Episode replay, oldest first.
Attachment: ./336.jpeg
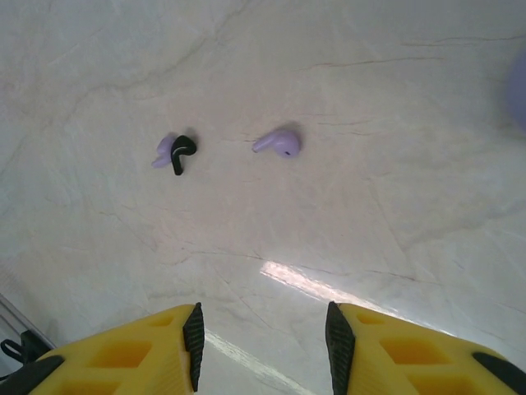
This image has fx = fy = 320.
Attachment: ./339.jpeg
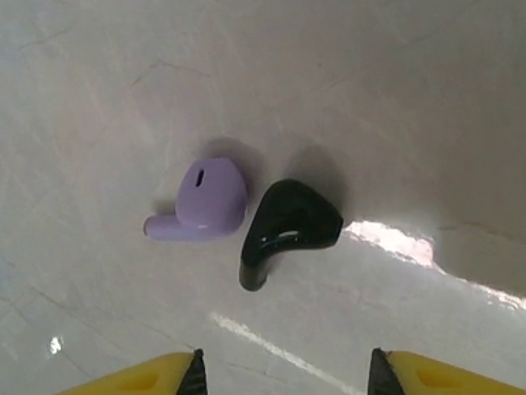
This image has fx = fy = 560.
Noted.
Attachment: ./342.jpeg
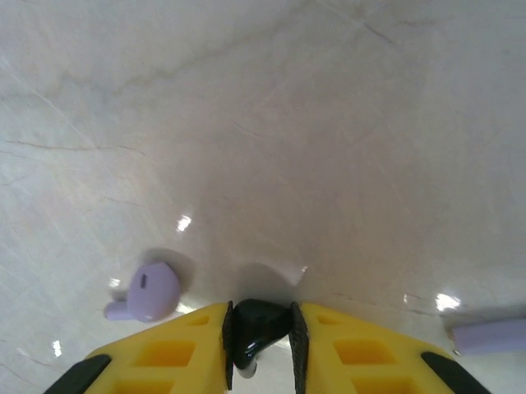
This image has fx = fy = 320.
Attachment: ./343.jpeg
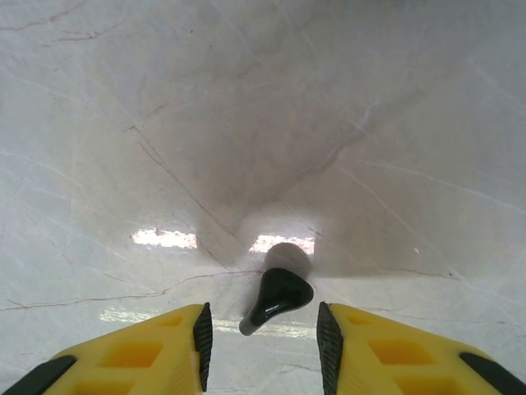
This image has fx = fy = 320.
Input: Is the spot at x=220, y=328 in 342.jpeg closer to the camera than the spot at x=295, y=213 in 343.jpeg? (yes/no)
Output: yes
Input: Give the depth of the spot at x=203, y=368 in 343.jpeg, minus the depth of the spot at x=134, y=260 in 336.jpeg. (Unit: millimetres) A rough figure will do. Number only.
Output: -221
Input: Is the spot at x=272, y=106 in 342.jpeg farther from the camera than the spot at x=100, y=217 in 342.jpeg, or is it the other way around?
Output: spot at x=100, y=217 in 342.jpeg
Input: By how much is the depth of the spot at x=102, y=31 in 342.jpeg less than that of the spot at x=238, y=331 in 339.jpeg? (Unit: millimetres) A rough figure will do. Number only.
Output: 66
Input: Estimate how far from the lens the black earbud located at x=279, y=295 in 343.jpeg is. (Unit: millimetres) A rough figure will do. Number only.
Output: 96
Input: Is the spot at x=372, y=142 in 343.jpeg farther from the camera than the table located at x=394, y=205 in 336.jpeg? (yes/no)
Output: no
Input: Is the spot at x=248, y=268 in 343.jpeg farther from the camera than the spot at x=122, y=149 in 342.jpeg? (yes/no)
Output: yes
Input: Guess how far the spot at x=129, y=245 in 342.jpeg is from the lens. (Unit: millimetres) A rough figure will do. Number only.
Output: 96
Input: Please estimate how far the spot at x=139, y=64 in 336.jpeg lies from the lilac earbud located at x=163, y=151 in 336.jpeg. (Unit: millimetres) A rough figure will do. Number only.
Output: 77
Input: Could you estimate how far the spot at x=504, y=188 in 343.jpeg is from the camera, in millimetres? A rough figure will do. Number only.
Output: 85
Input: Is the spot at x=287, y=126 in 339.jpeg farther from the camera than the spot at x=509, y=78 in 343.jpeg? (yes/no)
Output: yes
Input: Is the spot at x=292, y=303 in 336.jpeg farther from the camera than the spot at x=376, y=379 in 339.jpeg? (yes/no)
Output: yes
